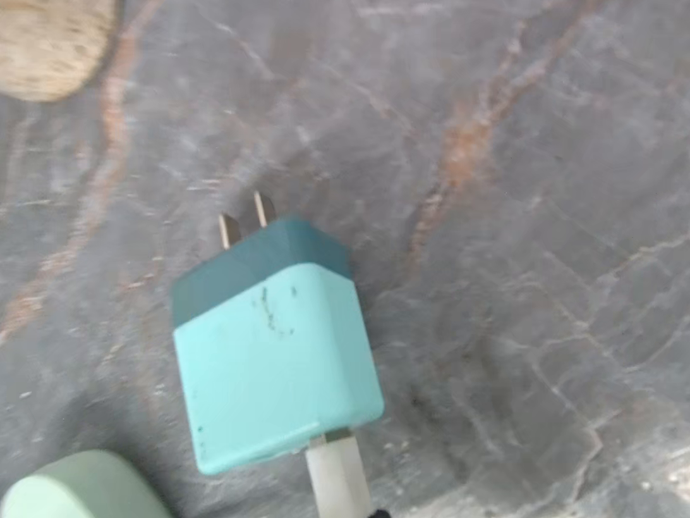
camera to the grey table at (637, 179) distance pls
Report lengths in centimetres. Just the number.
10.6
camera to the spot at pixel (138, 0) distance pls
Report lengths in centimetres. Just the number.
16.9
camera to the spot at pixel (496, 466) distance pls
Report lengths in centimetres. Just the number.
11.2
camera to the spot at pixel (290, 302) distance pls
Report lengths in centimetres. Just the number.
9.0
